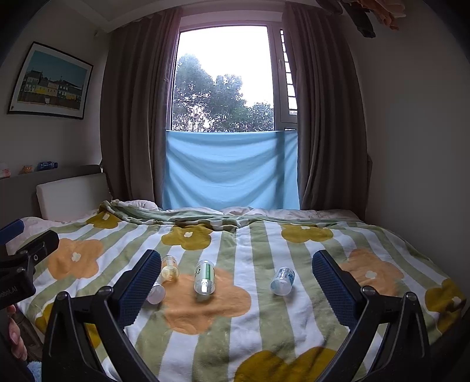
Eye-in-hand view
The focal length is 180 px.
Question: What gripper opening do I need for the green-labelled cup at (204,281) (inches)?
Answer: Looks like 2 inches.

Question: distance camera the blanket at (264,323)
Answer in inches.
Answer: It's roughly 14 inches from the lens.

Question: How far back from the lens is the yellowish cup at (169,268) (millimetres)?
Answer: About 532 millimetres from the camera.

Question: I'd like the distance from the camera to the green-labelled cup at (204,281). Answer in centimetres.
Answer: Roughly 47 centimetres from the viewpoint.

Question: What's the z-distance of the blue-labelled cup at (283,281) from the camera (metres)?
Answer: That's 0.46 metres.

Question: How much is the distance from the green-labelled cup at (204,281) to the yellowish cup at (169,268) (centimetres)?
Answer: My estimate is 14 centimetres.

